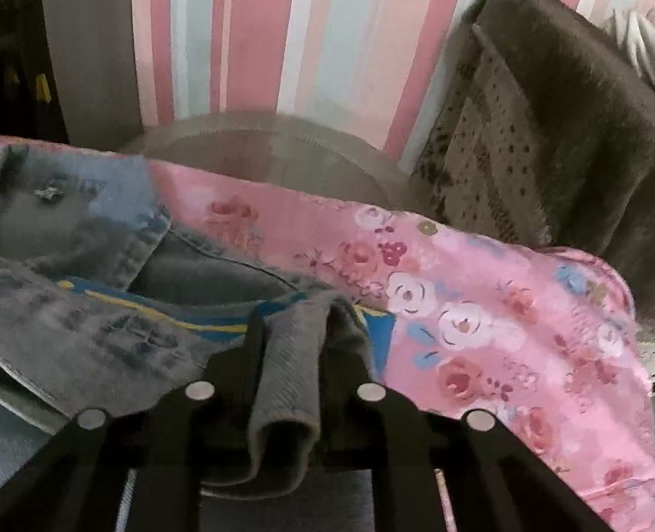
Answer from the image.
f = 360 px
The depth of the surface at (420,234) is 25.9 centimetres.
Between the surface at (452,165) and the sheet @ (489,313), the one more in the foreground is the sheet @ (489,313).
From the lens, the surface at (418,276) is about 23.7 centimetres away.
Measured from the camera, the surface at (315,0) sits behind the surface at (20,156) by 30.1 centimetres.
